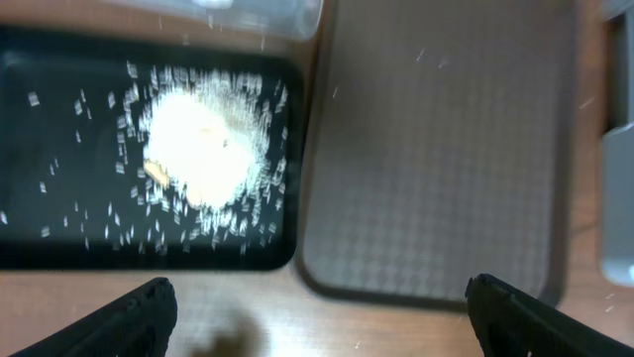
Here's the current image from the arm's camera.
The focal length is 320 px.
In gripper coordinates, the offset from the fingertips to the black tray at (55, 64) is twenty-three centimetres to the left, four centimetres up and twenty-two centimetres forward.
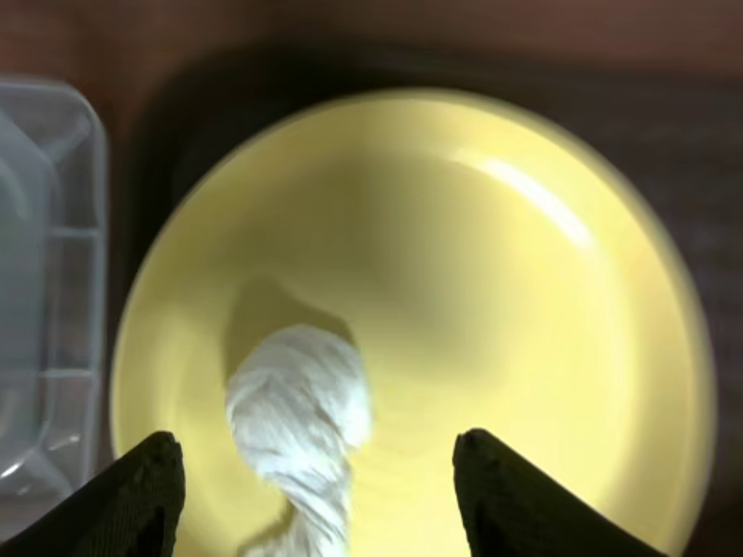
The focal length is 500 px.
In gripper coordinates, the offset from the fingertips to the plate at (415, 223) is four centimetres to the right, one centimetre up and ten centimetres forward.
